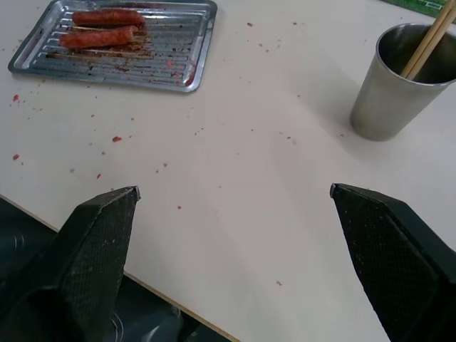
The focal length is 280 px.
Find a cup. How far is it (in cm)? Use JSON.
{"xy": [391, 89], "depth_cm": 22.1}
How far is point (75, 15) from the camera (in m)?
0.359
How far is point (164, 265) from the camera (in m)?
0.238
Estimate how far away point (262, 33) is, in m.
0.334
